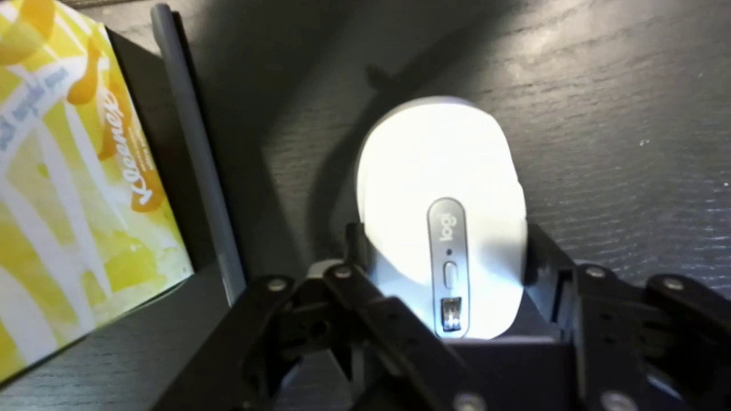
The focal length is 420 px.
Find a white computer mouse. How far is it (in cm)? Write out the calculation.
Pixel: (437, 186)
Edge pixels: (364, 230), (525, 209)
Size in the image = √((525 - 364)² + (230 - 209)²) = 162 px
True size ≈ 5.6 cm
Depth = focal length · true size / size in the image = 420 · 5.6 / 162 = 14.5 cm
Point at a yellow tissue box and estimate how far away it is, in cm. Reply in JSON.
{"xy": [95, 256], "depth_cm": 12.6}
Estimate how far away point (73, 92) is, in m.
0.140
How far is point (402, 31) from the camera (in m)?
0.173
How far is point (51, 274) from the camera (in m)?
0.109
